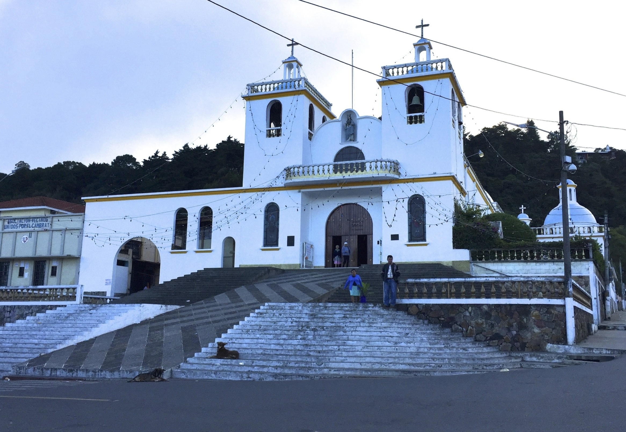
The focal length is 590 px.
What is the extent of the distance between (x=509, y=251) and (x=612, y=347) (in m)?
9.35

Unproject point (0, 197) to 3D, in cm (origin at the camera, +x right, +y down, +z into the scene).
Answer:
(-2784, -161, 5219)

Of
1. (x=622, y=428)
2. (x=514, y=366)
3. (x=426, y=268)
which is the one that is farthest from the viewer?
(x=426, y=268)

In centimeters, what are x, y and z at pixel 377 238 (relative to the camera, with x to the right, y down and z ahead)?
(272, 94, 2464)

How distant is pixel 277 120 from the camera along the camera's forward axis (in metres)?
27.0

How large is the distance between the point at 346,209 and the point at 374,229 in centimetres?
161

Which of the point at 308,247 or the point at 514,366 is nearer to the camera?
the point at 514,366

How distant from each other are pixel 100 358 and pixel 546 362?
9.22 metres

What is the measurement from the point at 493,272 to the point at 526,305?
9170mm

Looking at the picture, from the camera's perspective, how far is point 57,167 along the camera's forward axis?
58.1 metres

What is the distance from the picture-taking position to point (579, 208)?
4234cm

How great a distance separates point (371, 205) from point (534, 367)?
14658 mm

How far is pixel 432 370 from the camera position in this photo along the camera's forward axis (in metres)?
10.4

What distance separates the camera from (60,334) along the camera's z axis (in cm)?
1641

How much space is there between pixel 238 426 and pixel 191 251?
20.7m

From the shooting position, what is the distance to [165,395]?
8.02 meters

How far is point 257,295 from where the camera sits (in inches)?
699

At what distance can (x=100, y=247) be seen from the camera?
89.2ft

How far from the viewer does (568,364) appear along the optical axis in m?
11.1

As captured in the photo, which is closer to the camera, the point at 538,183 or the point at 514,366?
the point at 514,366

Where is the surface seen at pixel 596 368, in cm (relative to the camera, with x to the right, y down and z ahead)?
(468, 251, 967)

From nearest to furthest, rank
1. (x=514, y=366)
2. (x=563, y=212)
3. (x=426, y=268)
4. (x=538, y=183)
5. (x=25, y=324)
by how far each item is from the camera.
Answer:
(x=514, y=366) → (x=563, y=212) → (x=25, y=324) → (x=426, y=268) → (x=538, y=183)

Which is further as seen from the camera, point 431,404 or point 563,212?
point 563,212
